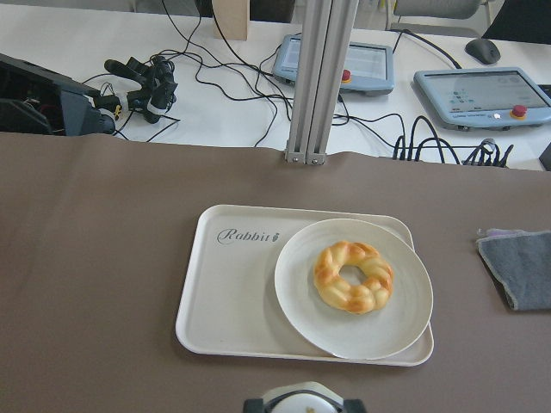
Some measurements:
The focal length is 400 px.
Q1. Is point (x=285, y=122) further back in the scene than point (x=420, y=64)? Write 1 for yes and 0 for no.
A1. 0

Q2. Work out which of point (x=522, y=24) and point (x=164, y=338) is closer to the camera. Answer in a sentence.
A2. From the camera's viewpoint, the closer of point (x=522, y=24) and point (x=164, y=338) is point (x=164, y=338).

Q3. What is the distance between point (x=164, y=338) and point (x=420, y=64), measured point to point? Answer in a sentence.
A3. Measured in 3D, the distance from point (x=164, y=338) to point (x=420, y=64) is 98.7 cm.

